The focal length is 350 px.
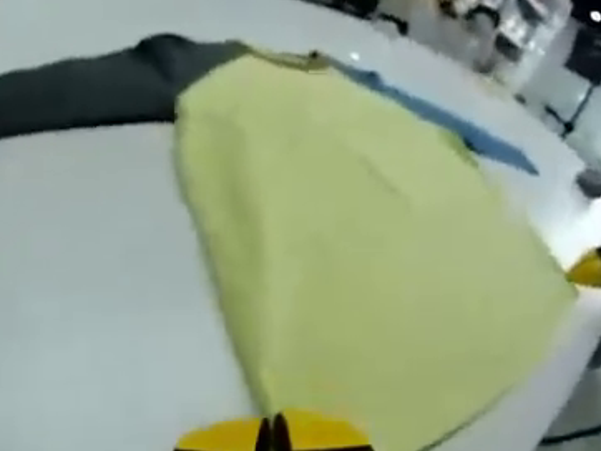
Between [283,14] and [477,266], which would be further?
[283,14]

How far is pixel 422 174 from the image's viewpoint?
1.022 feet

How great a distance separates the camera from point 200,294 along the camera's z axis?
148 mm

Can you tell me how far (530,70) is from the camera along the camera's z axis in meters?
3.834

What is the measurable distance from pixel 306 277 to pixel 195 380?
7.6 centimetres

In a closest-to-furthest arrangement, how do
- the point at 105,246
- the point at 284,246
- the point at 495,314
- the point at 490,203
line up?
1. the point at 105,246
2. the point at 284,246
3. the point at 495,314
4. the point at 490,203

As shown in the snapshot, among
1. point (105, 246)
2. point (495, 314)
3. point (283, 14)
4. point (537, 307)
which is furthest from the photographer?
point (283, 14)

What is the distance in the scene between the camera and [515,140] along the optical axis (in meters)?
0.686

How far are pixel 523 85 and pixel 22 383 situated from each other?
549.0 centimetres

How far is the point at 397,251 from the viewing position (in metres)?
0.217

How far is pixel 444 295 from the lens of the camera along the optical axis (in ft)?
0.672

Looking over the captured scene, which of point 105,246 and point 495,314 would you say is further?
point 495,314

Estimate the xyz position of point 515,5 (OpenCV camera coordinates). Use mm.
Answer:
(2470, -2510, 2846)

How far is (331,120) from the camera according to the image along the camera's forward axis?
0.318 m

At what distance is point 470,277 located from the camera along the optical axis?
22.9cm

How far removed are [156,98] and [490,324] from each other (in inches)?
11.44

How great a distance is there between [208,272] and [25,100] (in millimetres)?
214

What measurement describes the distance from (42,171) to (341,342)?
18.8 cm

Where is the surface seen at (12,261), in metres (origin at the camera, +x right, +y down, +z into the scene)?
(-0.130, 0.013, 0.121)

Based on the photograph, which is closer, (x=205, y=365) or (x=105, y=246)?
(x=205, y=365)

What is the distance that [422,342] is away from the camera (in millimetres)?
172

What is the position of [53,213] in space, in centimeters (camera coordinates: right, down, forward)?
(-12.4, -0.9, 14.8)

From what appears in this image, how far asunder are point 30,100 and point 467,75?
4.730 feet
